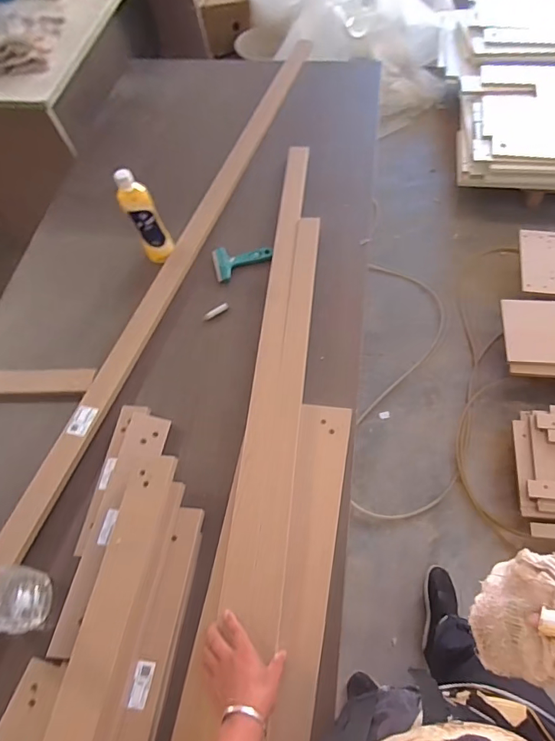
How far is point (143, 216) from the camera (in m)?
0.960
